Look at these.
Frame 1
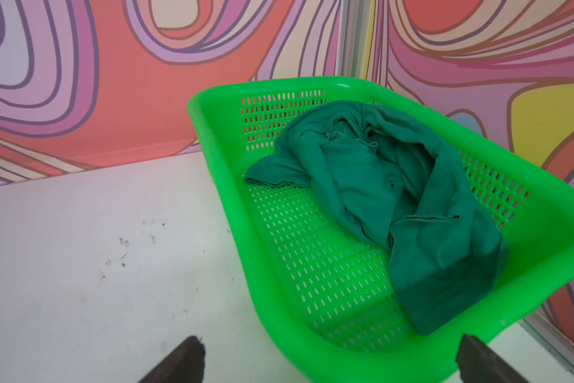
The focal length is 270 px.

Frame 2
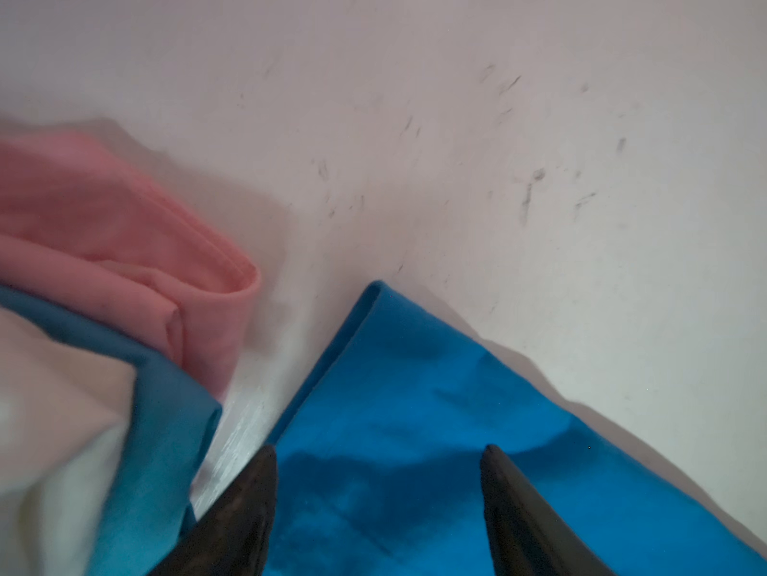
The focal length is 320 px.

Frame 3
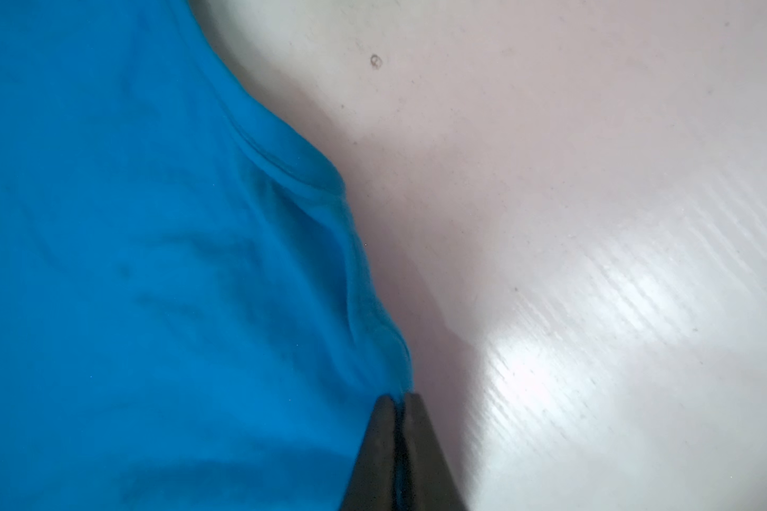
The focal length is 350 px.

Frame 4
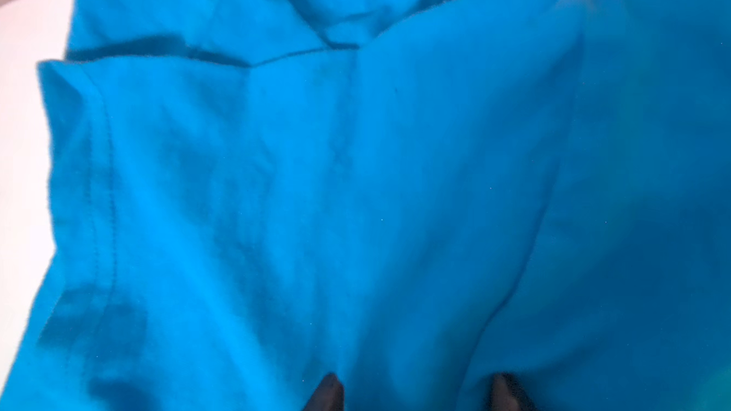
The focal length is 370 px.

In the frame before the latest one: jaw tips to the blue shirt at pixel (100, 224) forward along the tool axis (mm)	84
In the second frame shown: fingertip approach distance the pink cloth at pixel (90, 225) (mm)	40
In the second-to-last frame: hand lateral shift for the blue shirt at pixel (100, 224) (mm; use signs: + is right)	-134
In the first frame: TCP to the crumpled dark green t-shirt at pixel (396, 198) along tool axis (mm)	191
